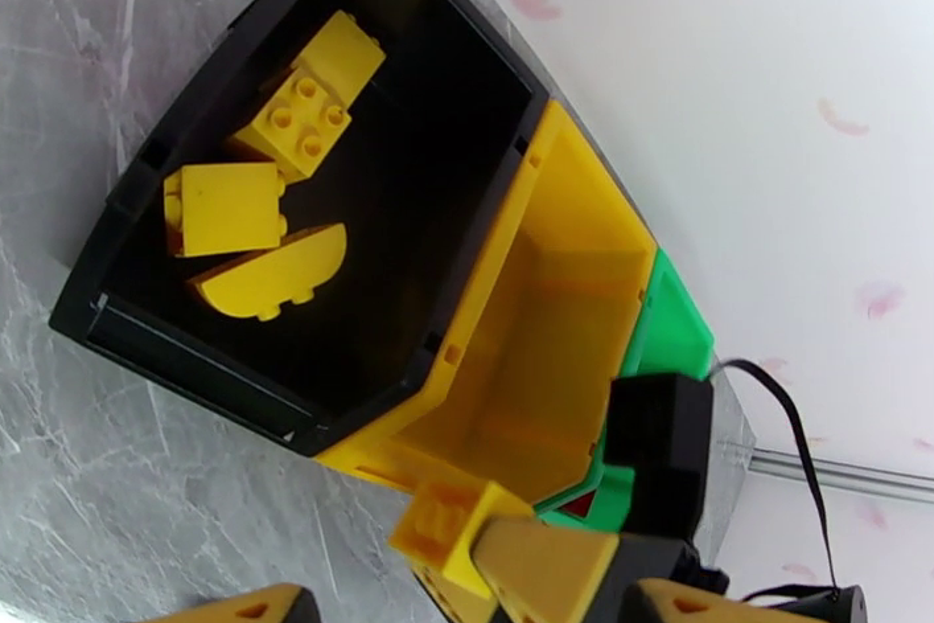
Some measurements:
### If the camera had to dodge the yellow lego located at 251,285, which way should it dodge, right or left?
Right

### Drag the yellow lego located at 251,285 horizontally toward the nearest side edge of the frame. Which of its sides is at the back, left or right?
Right

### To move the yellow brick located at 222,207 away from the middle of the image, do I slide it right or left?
Left

